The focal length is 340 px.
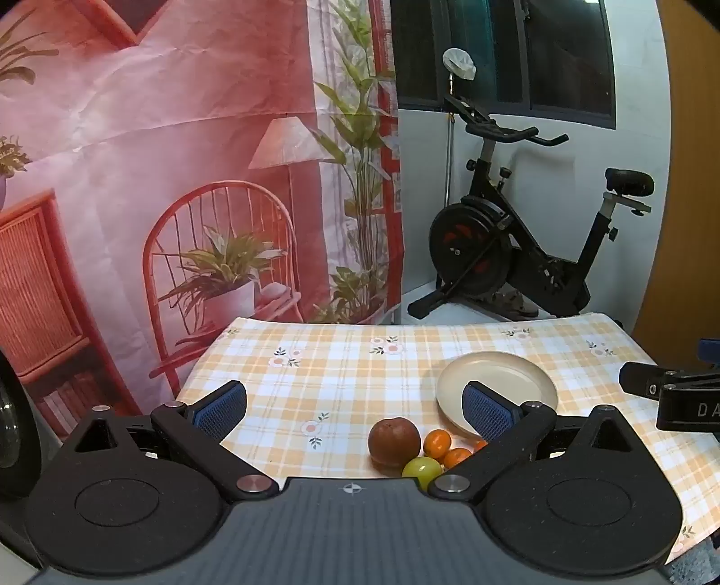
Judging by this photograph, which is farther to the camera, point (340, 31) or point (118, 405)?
point (340, 31)

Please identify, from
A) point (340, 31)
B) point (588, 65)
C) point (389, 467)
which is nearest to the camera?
point (389, 467)

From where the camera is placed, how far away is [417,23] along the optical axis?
1414 mm

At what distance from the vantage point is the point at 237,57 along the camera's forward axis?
0.558 metres

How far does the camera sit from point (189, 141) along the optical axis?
22.03 inches

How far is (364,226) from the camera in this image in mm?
1063

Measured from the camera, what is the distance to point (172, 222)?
59.2 centimetres

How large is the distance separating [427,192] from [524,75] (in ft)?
2.850

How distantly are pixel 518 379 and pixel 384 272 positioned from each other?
761 millimetres

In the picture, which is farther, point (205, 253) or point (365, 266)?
point (365, 266)

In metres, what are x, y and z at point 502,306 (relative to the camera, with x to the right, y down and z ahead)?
(0.751, 0.008, 1.574)

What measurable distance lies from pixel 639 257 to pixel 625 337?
0.875 m

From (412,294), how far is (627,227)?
1187 mm

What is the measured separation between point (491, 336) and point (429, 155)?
1.304 metres

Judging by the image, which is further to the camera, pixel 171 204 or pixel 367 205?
pixel 367 205

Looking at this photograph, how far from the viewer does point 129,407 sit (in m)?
0.596

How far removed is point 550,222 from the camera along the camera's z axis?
1.388 meters

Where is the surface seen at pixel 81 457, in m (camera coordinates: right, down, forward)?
(-0.064, 0.036, 0.054)

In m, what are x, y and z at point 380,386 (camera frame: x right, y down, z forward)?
(0.044, 0.132, 0.533)

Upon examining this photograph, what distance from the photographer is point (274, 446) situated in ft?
1.426

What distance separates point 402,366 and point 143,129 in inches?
25.76

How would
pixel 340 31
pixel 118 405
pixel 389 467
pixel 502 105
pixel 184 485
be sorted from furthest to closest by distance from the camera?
pixel 502 105 → pixel 340 31 → pixel 118 405 → pixel 389 467 → pixel 184 485

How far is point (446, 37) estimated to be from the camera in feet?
4.798
